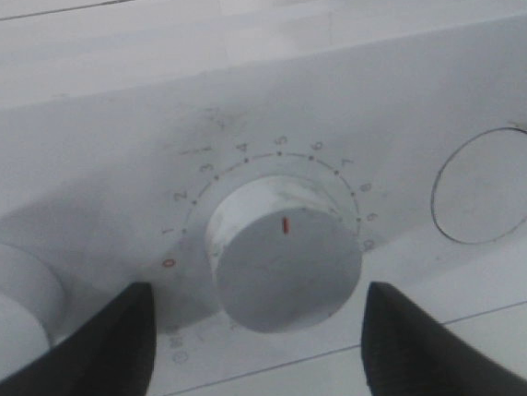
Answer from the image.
**Question:** The numbered dial seen at (284,261) less wide than 2 centimetres?
**Answer:** No

**Question:** What's the z-distance of the numbered dial seen at (284,261) from the camera, in centimetres? Digits only.
**Answer:** 10.7

